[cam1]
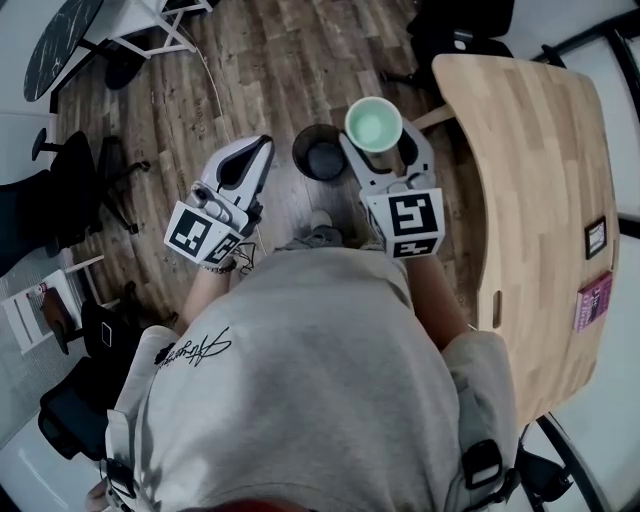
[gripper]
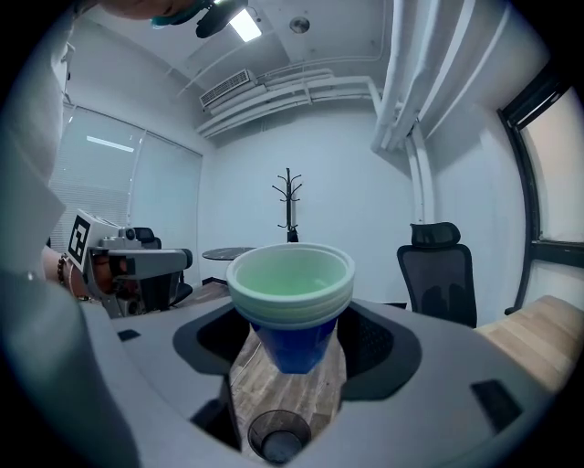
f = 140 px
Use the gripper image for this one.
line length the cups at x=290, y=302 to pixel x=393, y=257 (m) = 1.79
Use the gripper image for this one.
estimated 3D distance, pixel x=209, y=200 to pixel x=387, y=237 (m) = 2.93
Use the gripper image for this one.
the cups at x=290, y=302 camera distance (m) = 0.05
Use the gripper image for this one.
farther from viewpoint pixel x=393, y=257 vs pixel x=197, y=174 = pixel x=197, y=174
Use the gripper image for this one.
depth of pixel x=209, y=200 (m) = 2.35
